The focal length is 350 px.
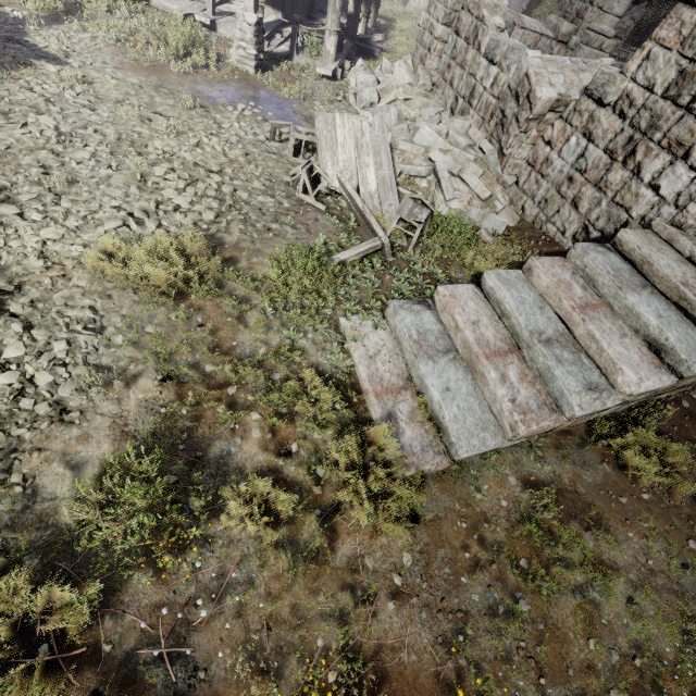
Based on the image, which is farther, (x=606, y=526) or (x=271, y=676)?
(x=606, y=526)

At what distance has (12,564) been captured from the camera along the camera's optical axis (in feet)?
8.66

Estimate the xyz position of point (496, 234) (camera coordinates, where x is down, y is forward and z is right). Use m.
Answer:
(-2.44, 7.46, 3.18)

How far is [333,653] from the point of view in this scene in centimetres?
324

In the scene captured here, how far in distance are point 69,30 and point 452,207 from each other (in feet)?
33.5

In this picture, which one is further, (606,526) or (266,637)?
(606,526)

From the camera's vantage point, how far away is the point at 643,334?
4.75 m

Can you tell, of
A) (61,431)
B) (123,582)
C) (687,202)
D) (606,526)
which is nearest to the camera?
(123,582)

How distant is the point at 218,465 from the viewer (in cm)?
356

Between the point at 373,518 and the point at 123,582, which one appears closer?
the point at 123,582

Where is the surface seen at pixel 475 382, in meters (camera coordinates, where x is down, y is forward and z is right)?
(0.46, 4.68, 1.72)

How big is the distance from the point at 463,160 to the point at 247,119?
5080 millimetres

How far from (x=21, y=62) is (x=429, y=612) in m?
11.5

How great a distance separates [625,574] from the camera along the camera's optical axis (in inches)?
154

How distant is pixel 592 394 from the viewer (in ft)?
14.2

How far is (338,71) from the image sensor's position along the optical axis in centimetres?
1118

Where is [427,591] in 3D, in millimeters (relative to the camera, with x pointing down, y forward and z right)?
(2554, 3656, 840)

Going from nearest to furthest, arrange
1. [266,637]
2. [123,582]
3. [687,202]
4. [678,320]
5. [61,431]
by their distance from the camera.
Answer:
[123,582]
[266,637]
[61,431]
[678,320]
[687,202]

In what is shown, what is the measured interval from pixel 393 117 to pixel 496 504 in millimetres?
9777

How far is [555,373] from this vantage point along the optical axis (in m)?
4.41

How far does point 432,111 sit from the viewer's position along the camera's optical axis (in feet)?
31.8

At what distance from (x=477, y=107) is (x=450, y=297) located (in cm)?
693

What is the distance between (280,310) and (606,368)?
14.5 feet
